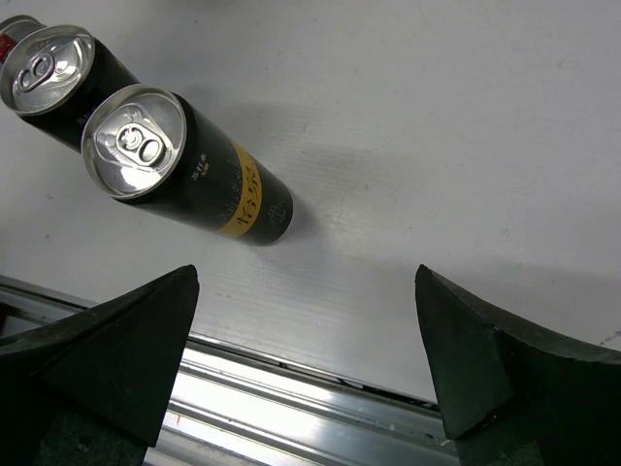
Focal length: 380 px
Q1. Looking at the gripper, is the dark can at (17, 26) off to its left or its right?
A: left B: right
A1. A

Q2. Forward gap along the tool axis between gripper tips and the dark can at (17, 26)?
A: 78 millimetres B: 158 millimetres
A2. B

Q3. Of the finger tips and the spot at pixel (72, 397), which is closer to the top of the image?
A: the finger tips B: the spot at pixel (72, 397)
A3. A

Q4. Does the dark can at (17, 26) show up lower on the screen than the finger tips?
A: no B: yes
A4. A

